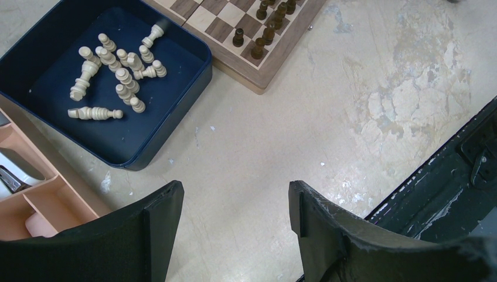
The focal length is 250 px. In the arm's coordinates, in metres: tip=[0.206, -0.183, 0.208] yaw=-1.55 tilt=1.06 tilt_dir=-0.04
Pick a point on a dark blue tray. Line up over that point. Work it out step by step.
Dark blue tray: pixel (40, 64)
Spot straight below the gripper: (228, 195)
Error right in the picture ~ -0.246 m
Error up in the picture ~ 0.159 m
Picture right, in the arm's axes = (cos(yaw), sin(yaw)) = (cos(-1.55), sin(-1.55)) = (0.021, -1.000)
Picture up, in the arm's axes = (-sin(yaw), cos(yaw)) = (1.000, 0.021)
Move = error right * picture right + error up * picture up = -0.246 * (0.021, -1.000) + 0.159 * (1.000, 0.021) = (0.154, 0.249) m
Target = tip + move = (0.206, -0.183) + (0.154, 0.249) = (0.360, 0.066) m
Distance to move = sqrt(0.154**2 + 0.249**2) = 0.293 m
Lined up to begin with (within 0.02 m)? 0.293 >= 0.02, so no
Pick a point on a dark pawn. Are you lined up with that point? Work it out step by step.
Dark pawn: pixel (258, 52)
Spot straight below the gripper: (228, 195)
Error right in the picture ~ 0.033 m
Error up in the picture ~ 0.190 m
Picture right, in the arm's axes = (cos(yaw), sin(yaw)) = (cos(-1.55), sin(-1.55)) = (0.021, -1.000)
Picture up, in the arm's axes = (-sin(yaw), cos(yaw)) = (1.000, 0.021)
Move = error right * picture right + error up * picture up = 0.033 * (0.021, -1.000) + 0.190 * (1.000, 0.021) = (0.191, -0.029) m
Target = tip + move = (0.206, -0.183) + (0.191, -0.029) = (0.397, -0.212) m
Distance to move = sqrt(0.191**2 + (-0.029)**2) = 0.193 m
Lined up (within 0.02 m)? 0.193 >= 0.02, so no
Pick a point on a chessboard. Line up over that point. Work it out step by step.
Chessboard: pixel (211, 17)
Spot straight below the gripper: (228, 195)
Error right in the picture ~ -0.033 m
Error up in the picture ~ 0.243 m
Picture right, in the arm's axes = (cos(yaw), sin(yaw)) = (cos(-1.55), sin(-1.55)) = (0.021, -1.000)
Picture up, in the arm's axes = (-sin(yaw), cos(yaw)) = (1.000, 0.021)
Move = error right * picture right + error up * picture up = -0.033 * (0.021, -1.000) + 0.243 * (1.000, 0.021) = (0.242, 0.038) m
Target = tip + move = (0.206, -0.183) + (0.242, 0.038) = (0.448, -0.145) m
Distance to move = sqrt(0.242**2 + 0.038**2) = 0.245 m
Lined up to begin with (within 0.02 m)? 0.245 >= 0.02, so no
